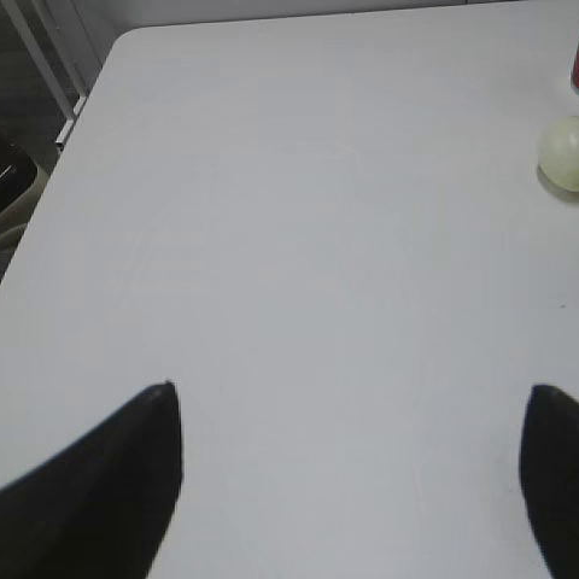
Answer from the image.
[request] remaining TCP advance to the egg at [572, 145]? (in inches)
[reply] 12.3 inches.
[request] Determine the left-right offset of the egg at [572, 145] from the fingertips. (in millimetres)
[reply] I'd say 158 millimetres right.
